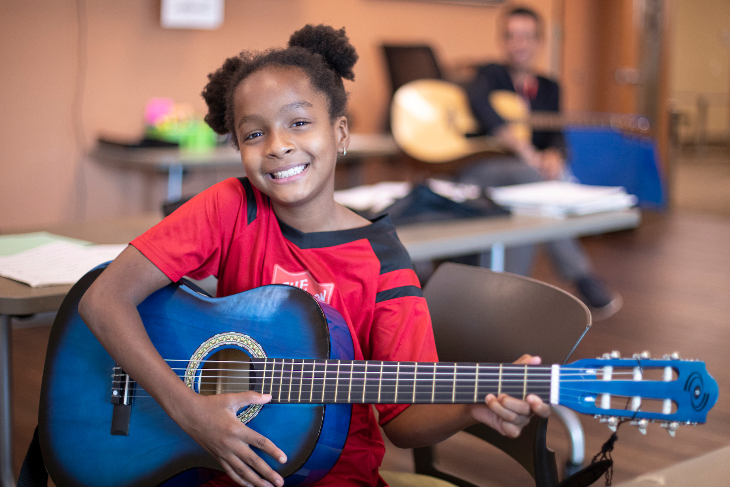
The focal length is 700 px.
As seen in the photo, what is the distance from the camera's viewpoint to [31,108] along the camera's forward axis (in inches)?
131

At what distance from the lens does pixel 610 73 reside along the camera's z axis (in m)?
6.41

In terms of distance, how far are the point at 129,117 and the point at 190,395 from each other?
114 inches

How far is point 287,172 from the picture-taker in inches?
46.3

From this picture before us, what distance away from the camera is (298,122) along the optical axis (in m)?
1.19

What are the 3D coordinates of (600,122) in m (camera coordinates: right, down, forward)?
(1.15, -0.59, 3.42)

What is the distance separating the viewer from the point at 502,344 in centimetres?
122

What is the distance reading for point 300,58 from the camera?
3.95ft

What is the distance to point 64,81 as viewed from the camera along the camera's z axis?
3382 mm

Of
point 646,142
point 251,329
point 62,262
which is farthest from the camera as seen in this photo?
point 646,142

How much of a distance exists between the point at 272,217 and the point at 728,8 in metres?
11.2

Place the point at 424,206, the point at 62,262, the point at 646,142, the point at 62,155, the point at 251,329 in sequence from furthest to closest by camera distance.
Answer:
the point at 62,155
the point at 646,142
the point at 424,206
the point at 62,262
the point at 251,329

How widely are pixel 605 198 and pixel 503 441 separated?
124cm

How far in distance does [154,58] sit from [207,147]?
0.62 metres

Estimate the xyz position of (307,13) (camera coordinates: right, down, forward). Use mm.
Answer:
(-349, -1395, 4219)

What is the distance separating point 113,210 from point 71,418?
267 cm

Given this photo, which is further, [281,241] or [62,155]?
[62,155]

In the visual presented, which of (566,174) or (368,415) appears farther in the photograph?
(566,174)

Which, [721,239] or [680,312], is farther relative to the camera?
[721,239]

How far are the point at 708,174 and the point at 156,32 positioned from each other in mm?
7253

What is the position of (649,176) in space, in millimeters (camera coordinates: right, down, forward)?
(1106, -260, 2715)

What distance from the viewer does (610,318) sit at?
138 inches

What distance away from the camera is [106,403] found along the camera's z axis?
1174mm
